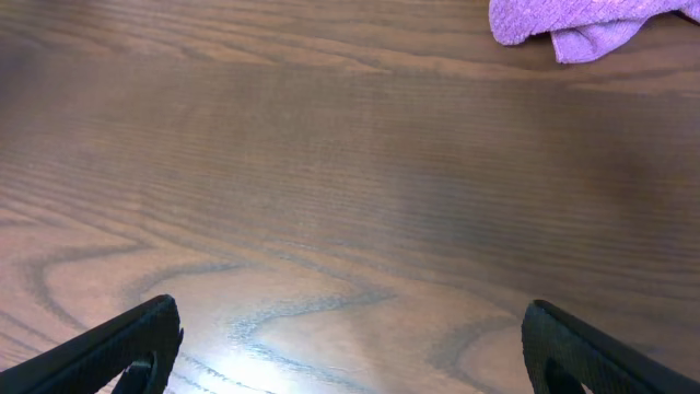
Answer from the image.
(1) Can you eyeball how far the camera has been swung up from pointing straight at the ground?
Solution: 20 degrees
